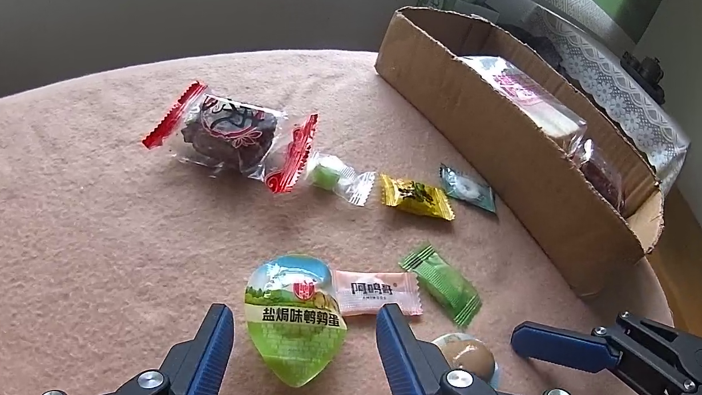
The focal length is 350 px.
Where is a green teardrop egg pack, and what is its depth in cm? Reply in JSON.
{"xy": [295, 327], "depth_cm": 12.5}
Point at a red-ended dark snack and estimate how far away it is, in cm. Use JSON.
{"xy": [226, 128], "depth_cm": 16.8}
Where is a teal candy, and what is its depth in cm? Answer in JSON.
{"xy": [469, 190], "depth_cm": 21.0}
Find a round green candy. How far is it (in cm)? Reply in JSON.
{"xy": [326, 176], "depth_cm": 18.4}
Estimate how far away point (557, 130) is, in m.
0.193
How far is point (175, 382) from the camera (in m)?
0.076
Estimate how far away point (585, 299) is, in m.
0.180
